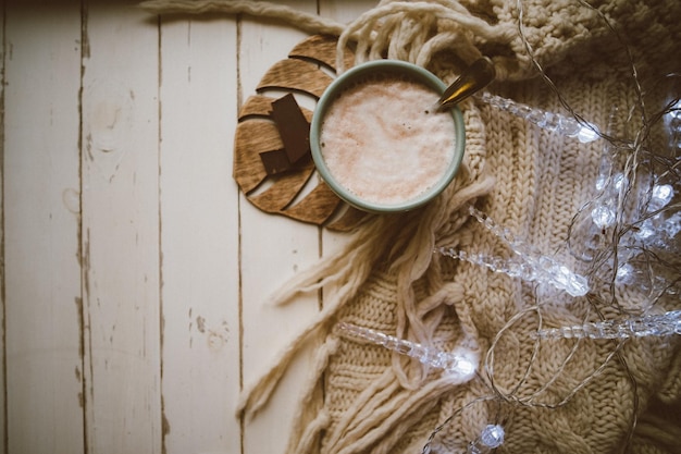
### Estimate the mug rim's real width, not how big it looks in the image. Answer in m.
0.102

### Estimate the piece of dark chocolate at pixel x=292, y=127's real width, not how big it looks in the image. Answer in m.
0.023

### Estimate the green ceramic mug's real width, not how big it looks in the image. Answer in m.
0.102

